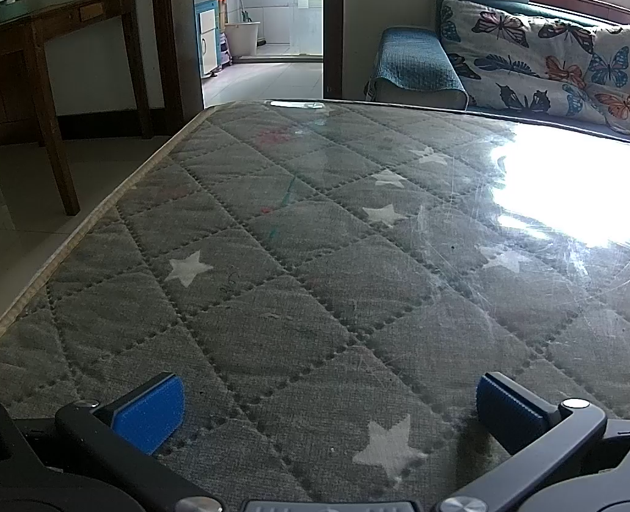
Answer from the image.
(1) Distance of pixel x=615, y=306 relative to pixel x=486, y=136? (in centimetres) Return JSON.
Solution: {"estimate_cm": 21.4}
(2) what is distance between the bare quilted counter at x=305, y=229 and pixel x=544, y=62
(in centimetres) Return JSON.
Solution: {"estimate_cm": 107.5}
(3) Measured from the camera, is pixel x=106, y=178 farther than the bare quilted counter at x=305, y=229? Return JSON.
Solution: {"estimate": true}
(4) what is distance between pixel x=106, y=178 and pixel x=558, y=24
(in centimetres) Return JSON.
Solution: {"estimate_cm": 137.8}
